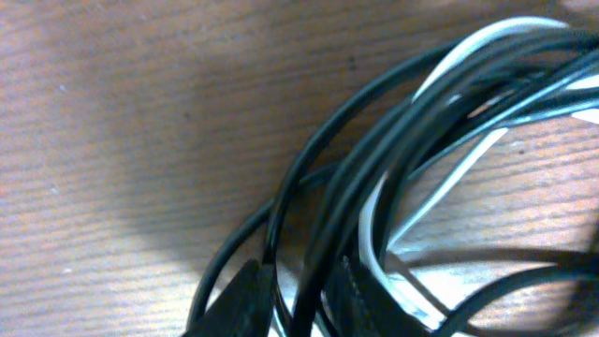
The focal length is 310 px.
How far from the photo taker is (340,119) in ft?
0.288

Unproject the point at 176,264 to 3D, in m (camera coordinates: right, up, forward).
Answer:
(-0.042, -0.032, 0.102)

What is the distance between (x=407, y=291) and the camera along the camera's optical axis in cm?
9.9

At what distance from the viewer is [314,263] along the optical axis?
88 mm

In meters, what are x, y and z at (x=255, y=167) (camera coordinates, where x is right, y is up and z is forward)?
(-0.014, 0.001, 0.094)

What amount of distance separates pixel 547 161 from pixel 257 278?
0.297 ft

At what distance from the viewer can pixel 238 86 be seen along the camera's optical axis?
89 millimetres

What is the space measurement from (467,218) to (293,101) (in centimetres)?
6.4

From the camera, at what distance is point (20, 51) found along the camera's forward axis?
0.296ft

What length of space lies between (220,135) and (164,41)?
0.102ft

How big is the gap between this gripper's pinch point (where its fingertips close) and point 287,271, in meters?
0.006

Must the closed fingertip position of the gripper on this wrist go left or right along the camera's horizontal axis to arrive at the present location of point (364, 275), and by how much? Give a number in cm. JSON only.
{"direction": "right", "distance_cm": 1.7}

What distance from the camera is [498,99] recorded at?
0.081 m

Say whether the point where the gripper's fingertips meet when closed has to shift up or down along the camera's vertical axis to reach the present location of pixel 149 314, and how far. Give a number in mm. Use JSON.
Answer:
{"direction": "down", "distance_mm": 17}

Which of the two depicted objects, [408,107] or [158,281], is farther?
[158,281]

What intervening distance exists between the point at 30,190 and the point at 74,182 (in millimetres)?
16

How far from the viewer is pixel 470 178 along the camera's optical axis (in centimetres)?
9.1

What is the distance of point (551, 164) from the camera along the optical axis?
89 mm

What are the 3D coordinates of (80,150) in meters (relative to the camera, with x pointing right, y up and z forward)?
(-0.070, 0.006, 0.095)

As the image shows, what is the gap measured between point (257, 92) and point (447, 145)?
0.056 meters

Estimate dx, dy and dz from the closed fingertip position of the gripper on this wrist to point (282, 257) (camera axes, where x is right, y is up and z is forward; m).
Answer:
(-0.006, 0.005, 0.003)

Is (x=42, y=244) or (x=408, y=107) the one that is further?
(x=42, y=244)

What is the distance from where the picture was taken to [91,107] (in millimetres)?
92
